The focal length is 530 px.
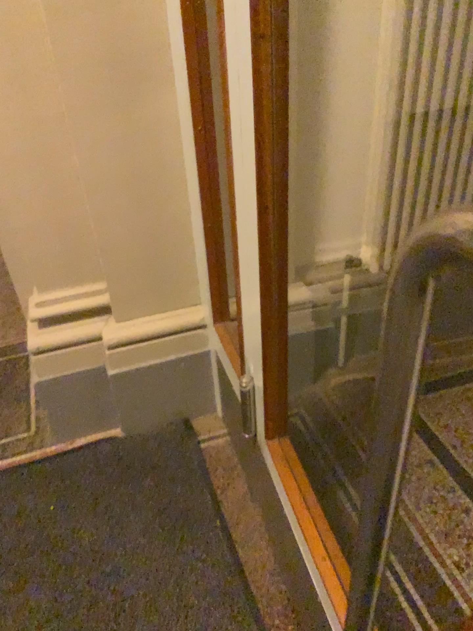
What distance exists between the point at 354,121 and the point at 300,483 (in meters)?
1.09

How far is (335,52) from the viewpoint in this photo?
58.3 inches

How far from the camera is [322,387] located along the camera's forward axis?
1.93 metres

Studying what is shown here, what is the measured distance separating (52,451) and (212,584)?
2.30ft

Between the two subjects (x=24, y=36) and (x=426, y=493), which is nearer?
(x=24, y=36)

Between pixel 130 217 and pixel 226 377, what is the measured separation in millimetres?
506

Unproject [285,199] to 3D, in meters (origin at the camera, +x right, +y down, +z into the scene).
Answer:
(0.09, -0.18, 0.89)

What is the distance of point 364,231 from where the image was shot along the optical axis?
180cm

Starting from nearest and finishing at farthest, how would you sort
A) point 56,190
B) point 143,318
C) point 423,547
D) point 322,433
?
1. point 423,547
2. point 56,190
3. point 143,318
4. point 322,433

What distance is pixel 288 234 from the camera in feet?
5.17

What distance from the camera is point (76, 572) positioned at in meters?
1.40

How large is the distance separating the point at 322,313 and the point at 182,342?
55cm

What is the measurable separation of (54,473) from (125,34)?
1.27 m

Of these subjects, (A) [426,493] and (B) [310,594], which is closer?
(B) [310,594]

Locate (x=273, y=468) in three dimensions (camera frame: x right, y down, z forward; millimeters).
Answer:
(84, 354, 1175)

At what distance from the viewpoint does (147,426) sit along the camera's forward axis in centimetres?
177

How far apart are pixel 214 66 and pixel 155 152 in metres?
0.35

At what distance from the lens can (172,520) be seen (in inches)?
59.7

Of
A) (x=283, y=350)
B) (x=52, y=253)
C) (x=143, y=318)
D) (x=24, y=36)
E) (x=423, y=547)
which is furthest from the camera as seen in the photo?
(x=143, y=318)

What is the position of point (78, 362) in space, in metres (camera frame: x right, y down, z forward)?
(-0.48, 0.17, 1.64)

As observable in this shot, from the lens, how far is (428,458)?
65.0 inches

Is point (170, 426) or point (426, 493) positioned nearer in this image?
point (426, 493)

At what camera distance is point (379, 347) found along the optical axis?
5.29 feet
